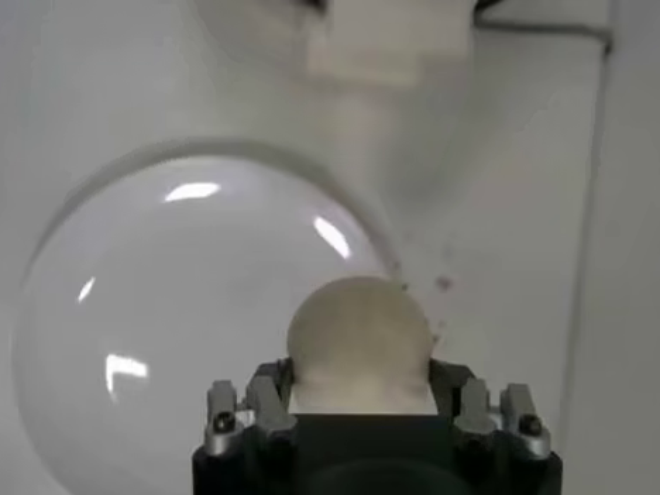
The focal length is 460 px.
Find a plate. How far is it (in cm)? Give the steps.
Position in the image: (167, 325)
Opposite edges: (49, 463), (285, 172)
Span in the image = √((285 - 49)² + (463 - 172)²) = 375 px
Real span ≈ 29.9 cm
Depth = focal length · real span / span in the image = 460 · 29.9 / 375 = 36.7 cm
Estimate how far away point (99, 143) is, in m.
0.389
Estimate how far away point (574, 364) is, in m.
0.471
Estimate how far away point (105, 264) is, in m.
0.378
